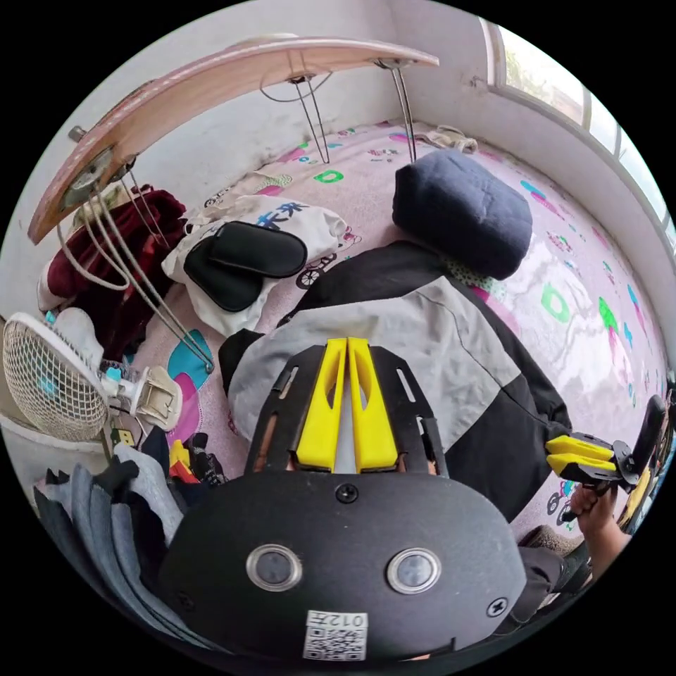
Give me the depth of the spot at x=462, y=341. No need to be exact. Seen from the camera, the spot at x=462, y=341 lies at a depth of 22 cm.
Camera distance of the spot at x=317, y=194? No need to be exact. The spot at x=317, y=194 is at a depth of 56 cm.
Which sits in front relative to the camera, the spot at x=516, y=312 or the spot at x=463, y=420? Of the spot at x=516, y=312 and the spot at x=463, y=420, the one in front from the camera's view is the spot at x=463, y=420.
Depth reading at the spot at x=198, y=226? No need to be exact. Along the camera's viewing axis, the spot at x=198, y=226 is 61 cm out.
